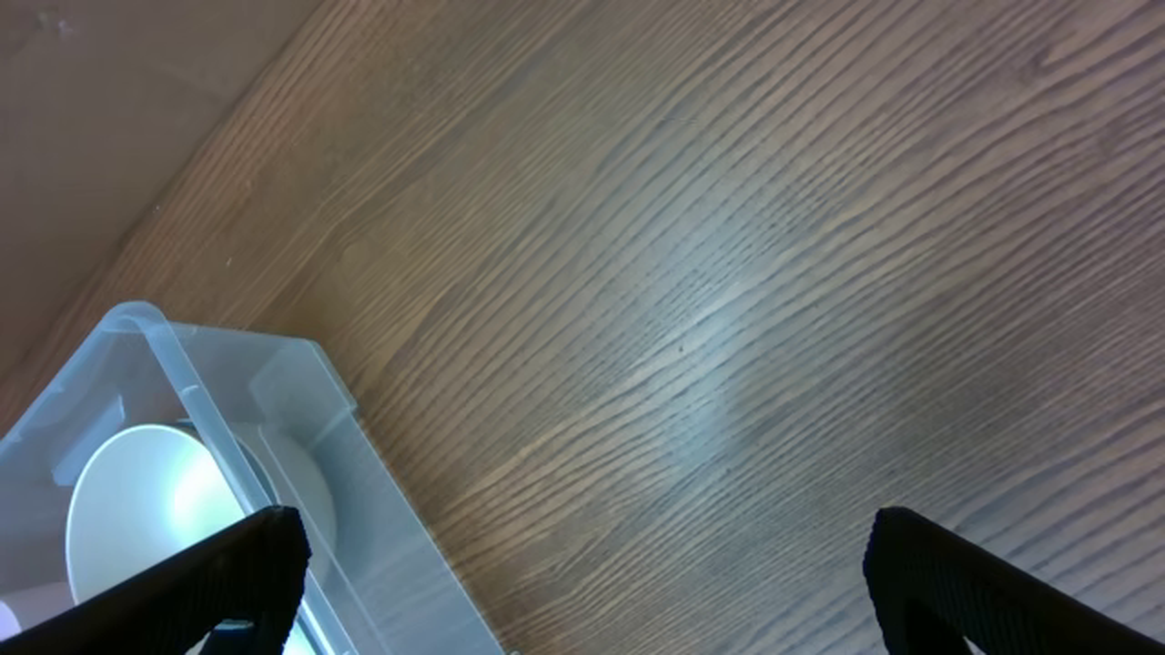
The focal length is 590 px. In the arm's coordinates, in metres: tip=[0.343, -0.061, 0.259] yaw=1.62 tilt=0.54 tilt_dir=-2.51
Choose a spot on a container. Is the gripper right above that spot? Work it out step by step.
Container: at (224, 382)
Going straight down, the gripper lands at: (723, 391)
Error right in the image ~ -0.283 m
Error up in the image ~ 0.004 m
Image right, in the arm's axes = (cos(yaw), sin(yaw)) = (cos(1.62), sin(1.62)) = (-0.049, 0.999)
Image up, in the arm's axes = (-sin(yaw), cos(yaw)) = (-0.999, -0.049)
Move = error right * image right + error up * image up = -0.283 * (-0.049, 0.999) + 0.004 * (-0.999, -0.049) = (0.010, -0.283) m
New position = tip + move = (0.343, -0.061) + (0.010, -0.283) = (0.353, -0.344) m
Length of the move = sqrt(0.010**2 + (-0.283)**2) = 0.283 m
Lined up (within 0.02 m)? 0.283 >= 0.02, so no
